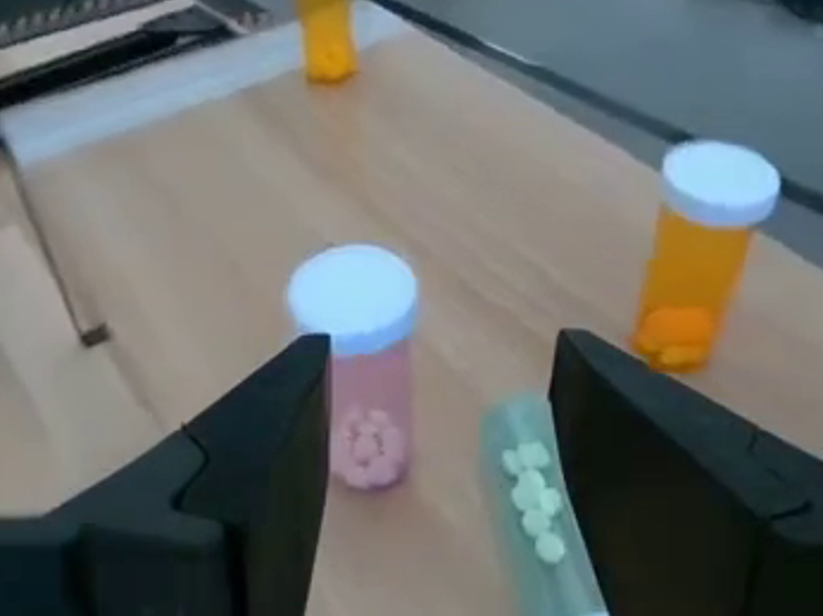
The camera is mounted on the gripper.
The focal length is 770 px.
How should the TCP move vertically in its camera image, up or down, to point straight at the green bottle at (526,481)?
Down

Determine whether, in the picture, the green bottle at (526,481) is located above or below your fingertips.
Below

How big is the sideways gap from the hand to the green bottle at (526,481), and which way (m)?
0.026 m to the right

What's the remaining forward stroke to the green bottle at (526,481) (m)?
0.058 m

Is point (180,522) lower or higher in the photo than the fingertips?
Lower

